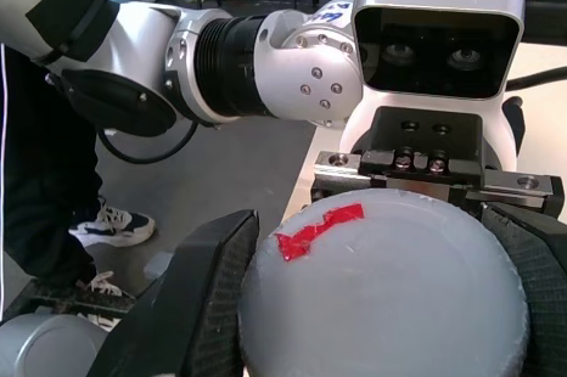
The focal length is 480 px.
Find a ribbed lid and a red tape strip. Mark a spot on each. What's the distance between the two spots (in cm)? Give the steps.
Ribbed lid: at (383, 336), depth ~ 7.4 cm
Red tape strip: at (295, 246), depth ~ 8.7 cm
Difference in the image plane ~ 1.9 cm
Depth difference = 8.7 - 7.4 = 1.3 cm
Total distance = sqrt(difference in the image plane**2 + depth difference**2) = sqrt(1.9**2 + 1.3**2) = 2.3 cm
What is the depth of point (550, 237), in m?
0.079
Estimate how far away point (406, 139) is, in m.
0.151
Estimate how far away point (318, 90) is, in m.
0.247
